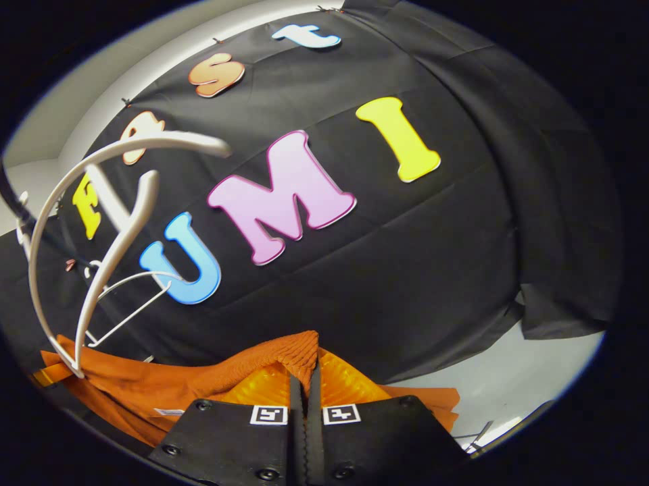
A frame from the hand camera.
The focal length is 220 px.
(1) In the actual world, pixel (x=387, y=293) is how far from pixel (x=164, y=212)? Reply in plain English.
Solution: Looks like 31.7 in.
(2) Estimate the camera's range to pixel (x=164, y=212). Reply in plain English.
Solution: Somewhere near 22.7 in.
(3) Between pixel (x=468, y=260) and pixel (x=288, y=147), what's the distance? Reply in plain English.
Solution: 29.0 in or so.
